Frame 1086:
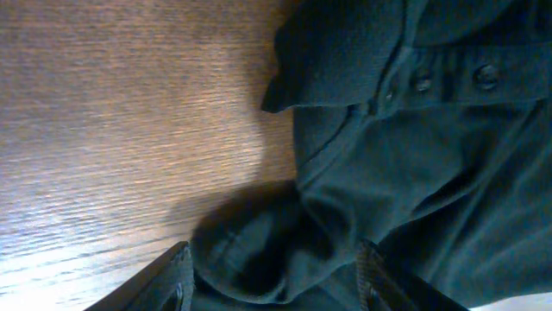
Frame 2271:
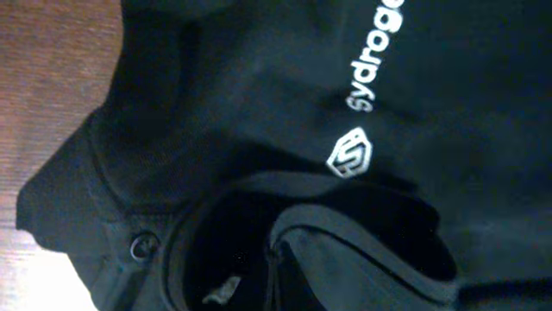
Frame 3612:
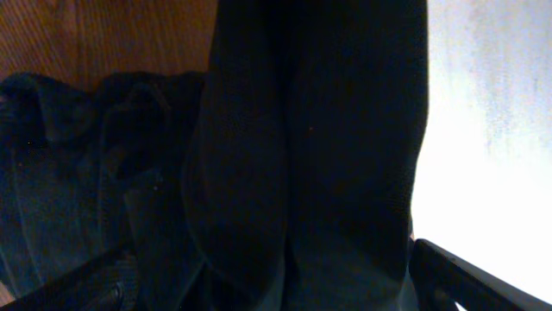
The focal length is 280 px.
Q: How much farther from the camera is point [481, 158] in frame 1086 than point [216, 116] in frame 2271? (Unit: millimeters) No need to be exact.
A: 50 millimeters.
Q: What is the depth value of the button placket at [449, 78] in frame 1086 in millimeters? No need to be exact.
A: 137 millimeters.
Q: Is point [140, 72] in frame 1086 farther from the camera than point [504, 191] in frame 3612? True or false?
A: False.
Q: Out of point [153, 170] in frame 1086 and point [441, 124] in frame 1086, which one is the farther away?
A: Point [441, 124] in frame 1086.
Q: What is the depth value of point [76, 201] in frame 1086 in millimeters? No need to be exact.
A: 129 millimeters.
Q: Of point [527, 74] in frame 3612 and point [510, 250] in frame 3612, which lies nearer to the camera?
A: Point [527, 74] in frame 3612.
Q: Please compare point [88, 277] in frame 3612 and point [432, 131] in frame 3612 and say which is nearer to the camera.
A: Point [88, 277] in frame 3612.
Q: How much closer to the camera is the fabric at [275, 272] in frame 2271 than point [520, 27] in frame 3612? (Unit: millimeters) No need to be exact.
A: 264 millimeters.
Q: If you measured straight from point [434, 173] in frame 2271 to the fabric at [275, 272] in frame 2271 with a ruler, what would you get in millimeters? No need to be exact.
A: 105 millimeters.
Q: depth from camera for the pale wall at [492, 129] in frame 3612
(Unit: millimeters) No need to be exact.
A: 392 millimeters.
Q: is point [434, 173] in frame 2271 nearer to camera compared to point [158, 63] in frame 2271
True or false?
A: False.
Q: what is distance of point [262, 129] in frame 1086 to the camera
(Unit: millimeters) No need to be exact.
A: 143 millimeters.
